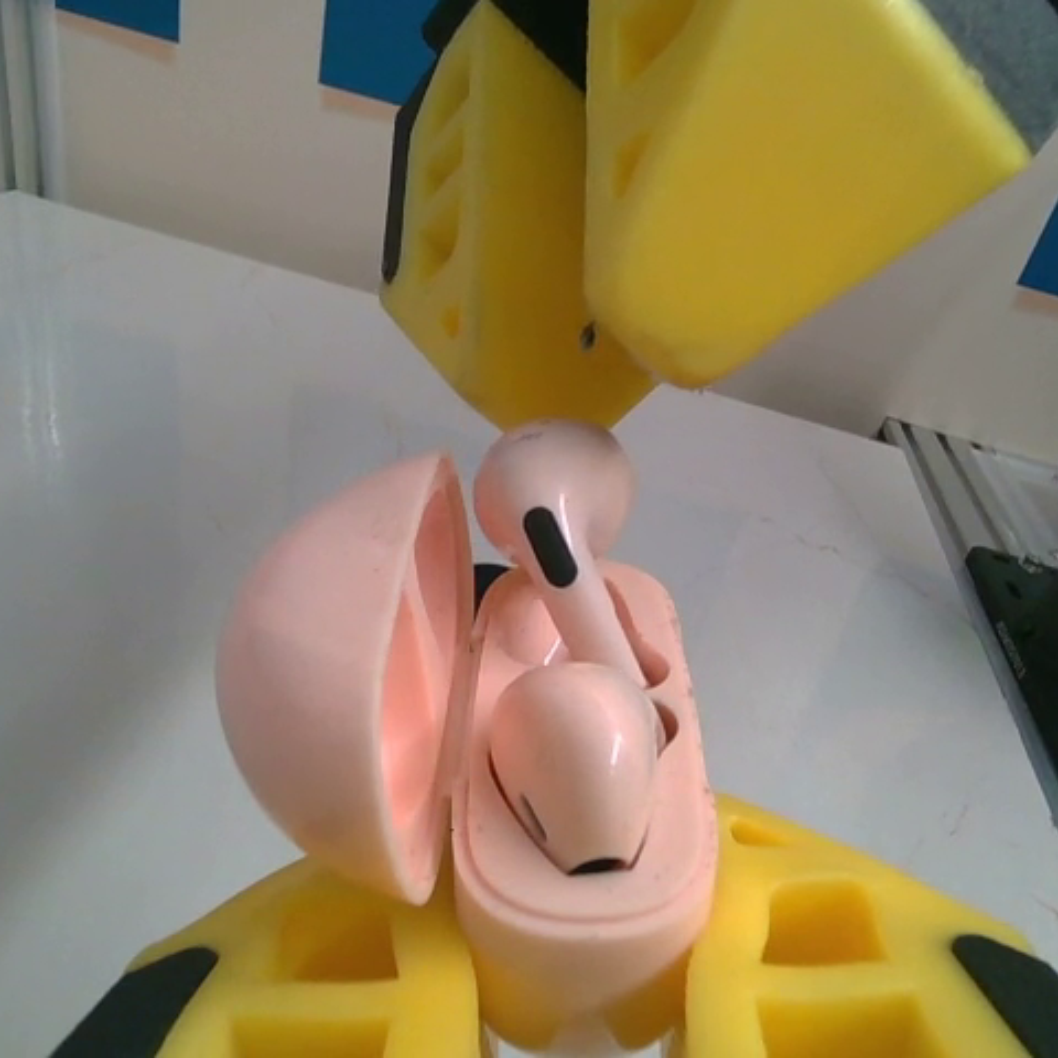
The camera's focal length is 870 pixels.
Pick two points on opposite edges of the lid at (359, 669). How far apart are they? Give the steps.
Real span ~ 1.9 cm
Edges: (219, 653), (451, 681)
Span in pixels = sqrt((451 - 219)**2 + (681 - 653)**2) = 234 px
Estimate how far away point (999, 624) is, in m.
0.44
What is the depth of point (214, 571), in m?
0.34
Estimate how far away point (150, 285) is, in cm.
56.8
